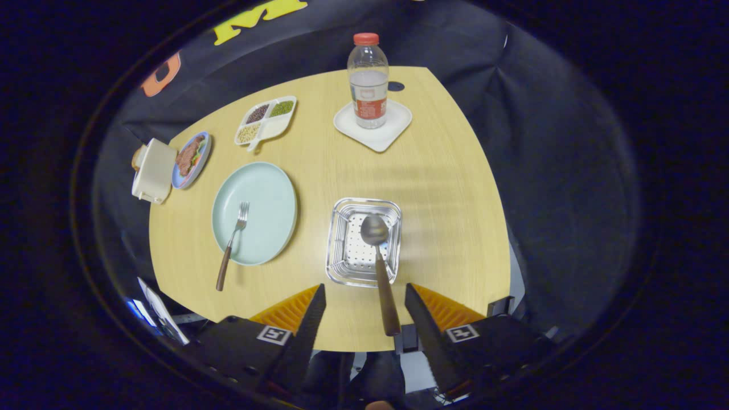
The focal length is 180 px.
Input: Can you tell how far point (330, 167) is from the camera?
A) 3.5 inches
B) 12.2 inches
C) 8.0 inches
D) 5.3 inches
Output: B
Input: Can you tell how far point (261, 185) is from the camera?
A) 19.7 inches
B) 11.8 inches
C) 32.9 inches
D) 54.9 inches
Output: B
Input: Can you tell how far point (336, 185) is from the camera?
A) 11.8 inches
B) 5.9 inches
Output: A
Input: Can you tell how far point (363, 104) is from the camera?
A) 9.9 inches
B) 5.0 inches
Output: A
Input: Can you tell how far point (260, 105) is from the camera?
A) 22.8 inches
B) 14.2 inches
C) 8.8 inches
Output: B
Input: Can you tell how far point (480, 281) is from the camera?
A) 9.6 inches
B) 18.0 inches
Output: A
